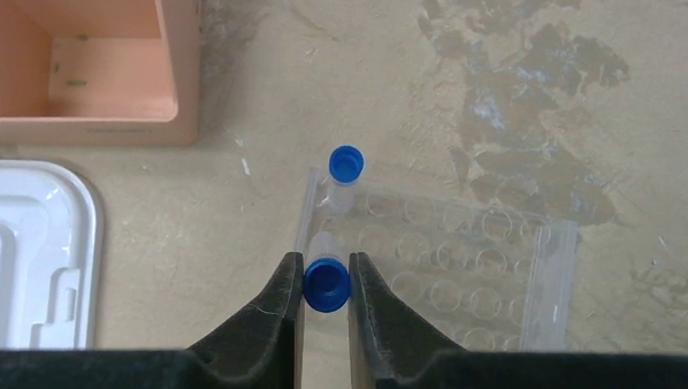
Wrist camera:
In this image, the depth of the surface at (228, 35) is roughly 0.282m.
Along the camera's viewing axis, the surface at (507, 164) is 0.281m out.
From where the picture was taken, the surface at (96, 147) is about 0.265m away.
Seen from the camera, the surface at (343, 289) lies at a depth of 0.126m.
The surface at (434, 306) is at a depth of 0.264m.
